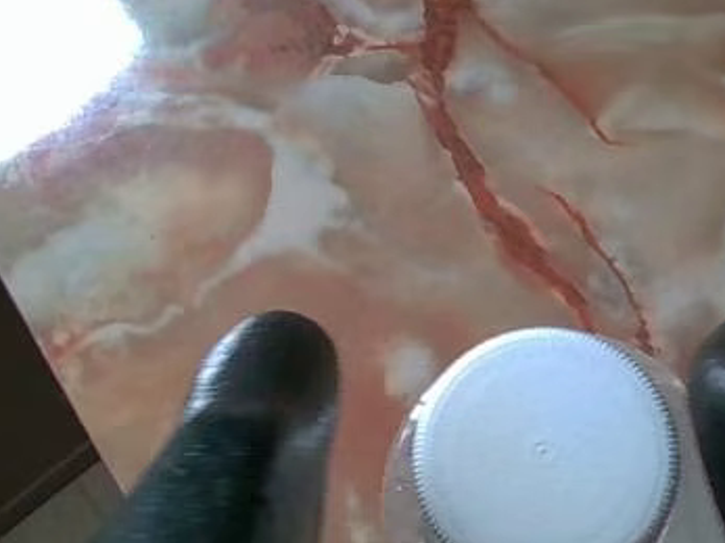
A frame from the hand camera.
point x=517, y=316 depth from viewpoint	24cm
point x=331, y=376 range from camera	11cm
point x=11, y=15 distance from viewpoint	34cm
estimated 3D distance, point x=11, y=15 to point x=331, y=376	29cm
point x=669, y=199 depth	24cm
range to point x=95, y=230	29cm
point x=655, y=433 range from camera	10cm
range to point x=364, y=222	26cm
